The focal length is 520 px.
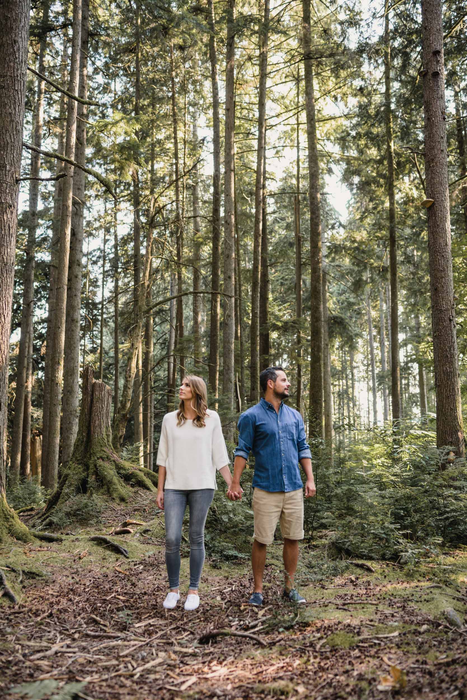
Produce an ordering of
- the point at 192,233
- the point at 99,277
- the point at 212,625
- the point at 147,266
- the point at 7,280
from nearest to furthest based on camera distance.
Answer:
the point at 212,625
the point at 7,280
the point at 147,266
the point at 192,233
the point at 99,277

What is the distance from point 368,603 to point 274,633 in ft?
3.36

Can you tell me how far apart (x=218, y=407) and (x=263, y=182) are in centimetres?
821

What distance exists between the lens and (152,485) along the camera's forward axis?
10.0 m

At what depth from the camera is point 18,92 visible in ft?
19.5

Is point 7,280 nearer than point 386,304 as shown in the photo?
Yes

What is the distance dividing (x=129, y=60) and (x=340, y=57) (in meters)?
6.57

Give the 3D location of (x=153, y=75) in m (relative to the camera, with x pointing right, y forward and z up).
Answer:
(-2.82, 18.09, 9.63)

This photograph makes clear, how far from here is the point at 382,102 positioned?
1648cm

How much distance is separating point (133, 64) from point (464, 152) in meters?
11.6

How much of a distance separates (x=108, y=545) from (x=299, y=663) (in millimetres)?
3711

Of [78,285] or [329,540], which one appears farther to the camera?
[78,285]

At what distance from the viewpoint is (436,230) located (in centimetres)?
888

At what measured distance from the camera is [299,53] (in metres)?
14.3

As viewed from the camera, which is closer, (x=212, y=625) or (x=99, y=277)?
(x=212, y=625)

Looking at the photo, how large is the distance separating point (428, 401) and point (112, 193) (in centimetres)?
4360

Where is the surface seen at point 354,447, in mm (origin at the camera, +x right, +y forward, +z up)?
(2370, 10086, -1897)

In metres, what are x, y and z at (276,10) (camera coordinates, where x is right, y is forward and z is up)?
(1.40, 16.66, 10.95)

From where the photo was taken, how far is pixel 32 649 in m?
3.60

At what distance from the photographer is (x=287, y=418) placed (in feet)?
16.8

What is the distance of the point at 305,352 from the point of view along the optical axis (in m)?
25.4

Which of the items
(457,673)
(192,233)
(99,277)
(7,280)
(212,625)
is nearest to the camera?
(457,673)

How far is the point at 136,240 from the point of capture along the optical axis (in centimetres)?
1811
